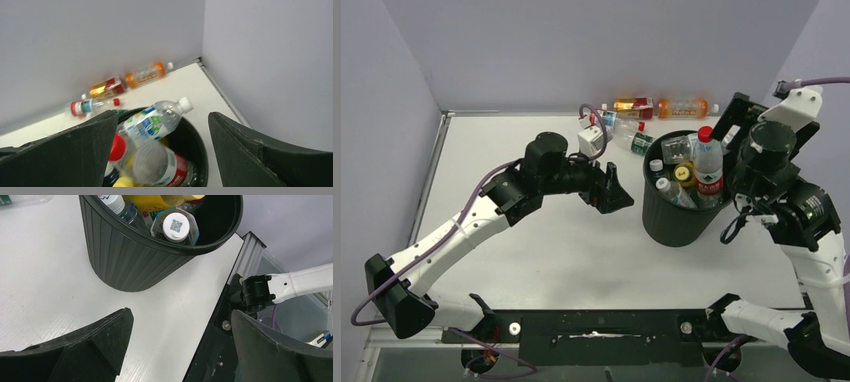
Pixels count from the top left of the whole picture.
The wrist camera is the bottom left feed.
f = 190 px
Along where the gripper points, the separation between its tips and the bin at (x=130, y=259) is 11.5 centimeters.
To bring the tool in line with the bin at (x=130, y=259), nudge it left.
